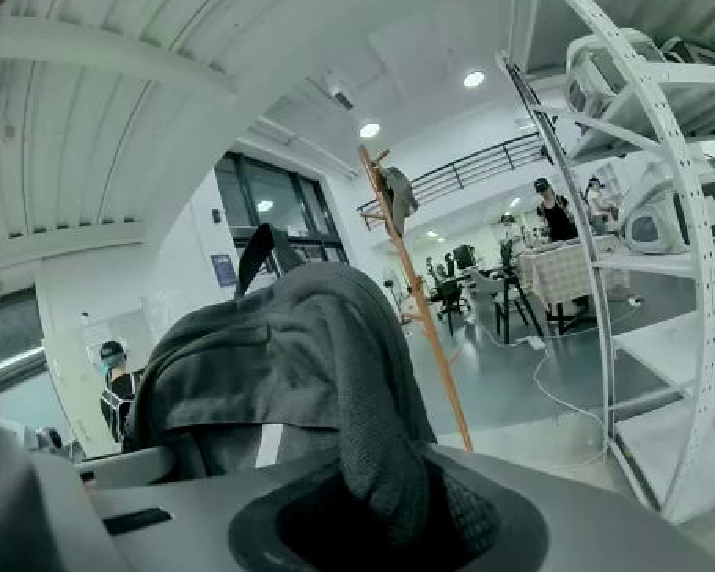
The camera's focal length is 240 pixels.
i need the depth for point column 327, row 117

About 4.68m from the camera.

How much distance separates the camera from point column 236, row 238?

Somewhere near 3.57m.

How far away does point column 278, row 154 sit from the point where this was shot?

4.69m or so.

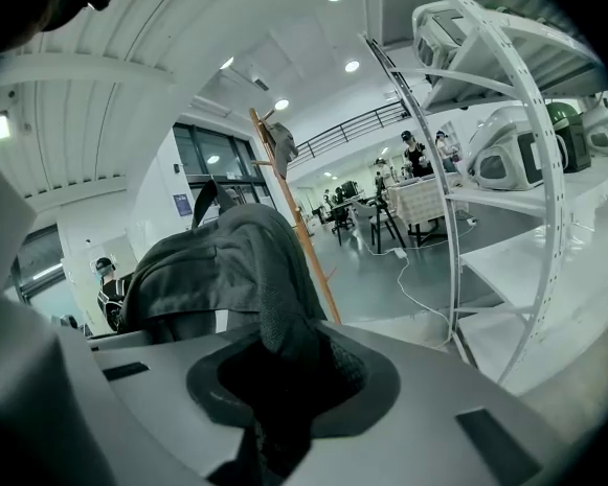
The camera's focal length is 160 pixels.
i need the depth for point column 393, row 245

About 2.07m from the camera.

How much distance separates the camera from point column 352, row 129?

Somewhere near 4.77m.

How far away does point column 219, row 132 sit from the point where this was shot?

3.92m or so.

